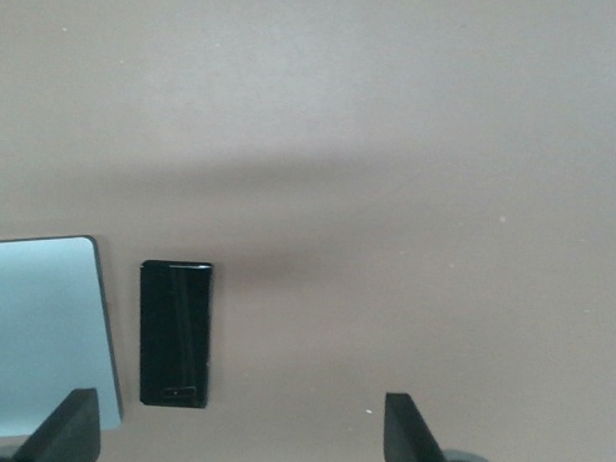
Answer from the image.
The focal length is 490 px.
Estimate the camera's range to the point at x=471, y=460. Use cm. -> 56.7 cm.
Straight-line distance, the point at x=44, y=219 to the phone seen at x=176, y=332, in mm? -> 172 mm.
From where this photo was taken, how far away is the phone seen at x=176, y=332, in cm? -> 48.8 cm.
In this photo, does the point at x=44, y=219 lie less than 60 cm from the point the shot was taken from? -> Yes.
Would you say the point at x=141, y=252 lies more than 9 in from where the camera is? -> Yes.
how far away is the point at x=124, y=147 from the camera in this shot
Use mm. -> 454 mm.
